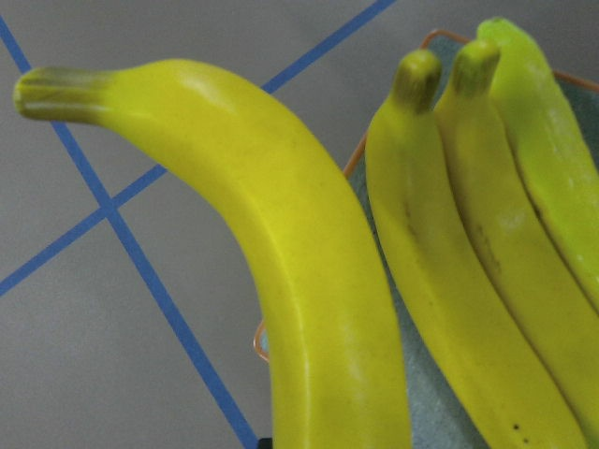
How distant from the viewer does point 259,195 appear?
115 mm

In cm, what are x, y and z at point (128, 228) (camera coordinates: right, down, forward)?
(-12.5, 0.2, 31.9)

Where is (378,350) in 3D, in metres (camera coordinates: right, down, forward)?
(0.019, 0.030, 0.104)

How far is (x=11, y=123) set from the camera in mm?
362

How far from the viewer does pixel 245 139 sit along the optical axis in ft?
0.390

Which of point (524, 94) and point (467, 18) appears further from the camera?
point (467, 18)

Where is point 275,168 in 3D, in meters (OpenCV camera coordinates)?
(-0.006, -0.015, 0.116)

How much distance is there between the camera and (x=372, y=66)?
315 mm

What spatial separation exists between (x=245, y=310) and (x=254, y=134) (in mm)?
190

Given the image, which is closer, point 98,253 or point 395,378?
point 395,378

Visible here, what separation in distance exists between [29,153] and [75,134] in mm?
42

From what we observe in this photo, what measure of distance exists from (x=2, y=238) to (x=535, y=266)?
366mm

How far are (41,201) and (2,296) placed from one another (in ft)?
0.250

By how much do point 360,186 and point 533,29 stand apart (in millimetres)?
183

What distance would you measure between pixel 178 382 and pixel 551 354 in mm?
218

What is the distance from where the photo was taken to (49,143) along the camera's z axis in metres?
0.350

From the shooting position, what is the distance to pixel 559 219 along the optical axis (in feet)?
0.634

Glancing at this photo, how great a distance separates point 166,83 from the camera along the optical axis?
129 millimetres

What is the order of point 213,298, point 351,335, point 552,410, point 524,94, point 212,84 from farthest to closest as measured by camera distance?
point 213,298 > point 524,94 > point 552,410 > point 212,84 > point 351,335

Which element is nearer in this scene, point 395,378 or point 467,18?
point 395,378

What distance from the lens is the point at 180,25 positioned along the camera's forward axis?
1.164ft

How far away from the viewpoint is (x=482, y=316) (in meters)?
0.189

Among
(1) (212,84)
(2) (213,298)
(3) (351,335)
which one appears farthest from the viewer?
(2) (213,298)
